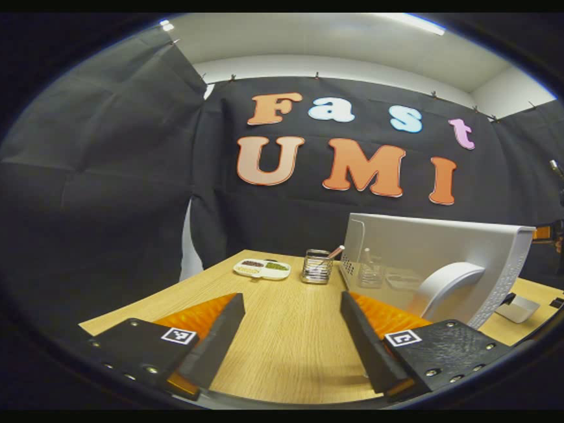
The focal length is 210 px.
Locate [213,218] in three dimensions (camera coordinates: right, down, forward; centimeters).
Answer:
(-34.8, 3.8, 101.9)

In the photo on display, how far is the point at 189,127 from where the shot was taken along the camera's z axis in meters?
0.957

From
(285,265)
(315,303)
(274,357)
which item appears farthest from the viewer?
(285,265)

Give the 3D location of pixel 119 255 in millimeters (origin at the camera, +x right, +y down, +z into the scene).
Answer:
(-631, 187, 606)

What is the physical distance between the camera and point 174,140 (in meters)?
0.868

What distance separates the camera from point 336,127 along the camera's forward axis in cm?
90.3

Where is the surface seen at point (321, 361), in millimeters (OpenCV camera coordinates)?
(54, 243, 219)

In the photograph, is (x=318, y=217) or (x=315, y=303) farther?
(x=318, y=217)

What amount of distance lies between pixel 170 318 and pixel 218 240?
38.19 inches

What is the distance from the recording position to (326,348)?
25.3 cm

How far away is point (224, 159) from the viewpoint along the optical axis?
1.016 metres

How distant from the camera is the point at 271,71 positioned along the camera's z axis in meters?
1.034

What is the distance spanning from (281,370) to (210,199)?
0.946 meters

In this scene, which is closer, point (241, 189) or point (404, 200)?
point (404, 200)

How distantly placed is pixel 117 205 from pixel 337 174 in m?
0.922

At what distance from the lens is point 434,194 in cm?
76.9

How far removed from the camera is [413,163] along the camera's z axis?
816 mm

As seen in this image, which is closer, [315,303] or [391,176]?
[315,303]

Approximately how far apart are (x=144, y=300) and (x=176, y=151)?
32.68 inches

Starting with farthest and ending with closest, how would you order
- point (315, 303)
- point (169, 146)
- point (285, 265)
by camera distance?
point (169, 146) > point (285, 265) > point (315, 303)

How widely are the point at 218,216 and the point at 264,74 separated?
1.030 m

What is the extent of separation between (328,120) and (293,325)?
96.4cm

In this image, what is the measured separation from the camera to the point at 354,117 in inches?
35.22
